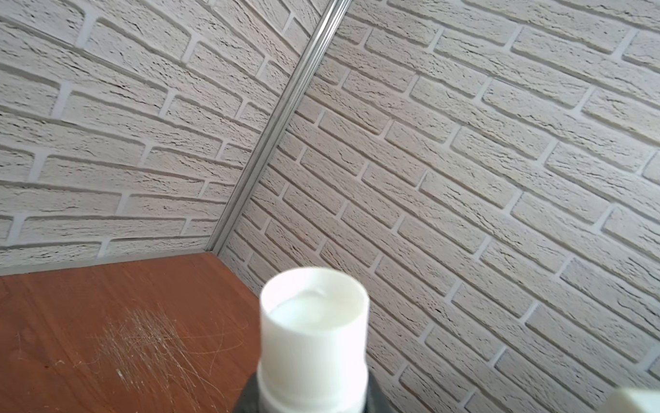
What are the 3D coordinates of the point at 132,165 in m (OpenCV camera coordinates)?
(-0.342, -0.066, 0.542)

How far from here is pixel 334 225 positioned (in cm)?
72.6

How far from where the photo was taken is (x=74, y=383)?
36.1 cm

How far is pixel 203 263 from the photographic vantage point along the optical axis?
0.723 m

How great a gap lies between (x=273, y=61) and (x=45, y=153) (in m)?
0.431

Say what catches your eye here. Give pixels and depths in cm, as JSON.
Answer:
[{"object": "white glue stick", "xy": [314, 334], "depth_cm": 6.2}]

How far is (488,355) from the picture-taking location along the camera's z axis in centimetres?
61.0

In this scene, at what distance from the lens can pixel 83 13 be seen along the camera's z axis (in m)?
0.379

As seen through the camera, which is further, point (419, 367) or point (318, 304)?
point (419, 367)

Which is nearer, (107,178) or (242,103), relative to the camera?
(107,178)

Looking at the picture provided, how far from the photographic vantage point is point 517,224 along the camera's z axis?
1.945ft

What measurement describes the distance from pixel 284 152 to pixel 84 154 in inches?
16.05

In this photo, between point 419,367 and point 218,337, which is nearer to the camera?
point 218,337

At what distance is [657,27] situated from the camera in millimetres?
523

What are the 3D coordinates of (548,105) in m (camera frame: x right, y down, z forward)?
(0.370, -0.162, 0.575)

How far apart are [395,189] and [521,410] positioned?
422 millimetres

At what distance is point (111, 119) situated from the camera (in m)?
0.473

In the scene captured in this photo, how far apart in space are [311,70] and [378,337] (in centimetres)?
56.6
